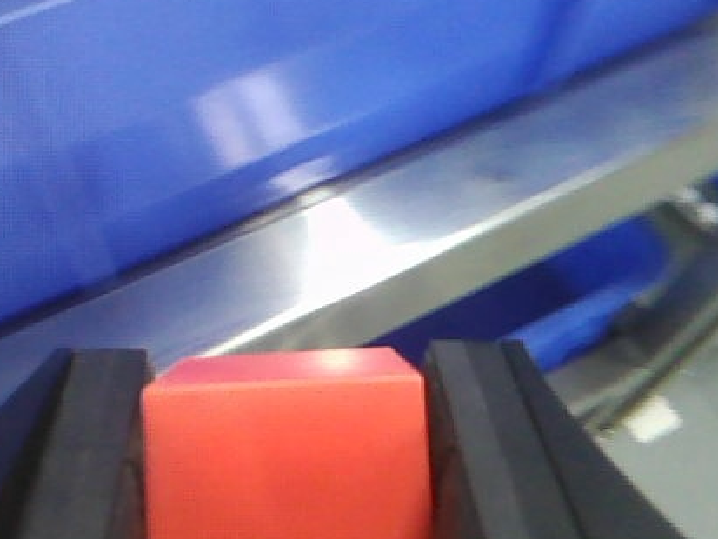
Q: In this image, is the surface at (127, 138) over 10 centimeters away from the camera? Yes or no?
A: Yes
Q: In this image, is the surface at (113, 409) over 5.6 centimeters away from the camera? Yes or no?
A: Yes
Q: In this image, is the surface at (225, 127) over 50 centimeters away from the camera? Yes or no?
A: No
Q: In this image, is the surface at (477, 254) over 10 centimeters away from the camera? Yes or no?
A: Yes
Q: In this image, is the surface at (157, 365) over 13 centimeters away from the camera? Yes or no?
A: Yes
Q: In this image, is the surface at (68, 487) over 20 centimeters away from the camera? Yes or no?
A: No
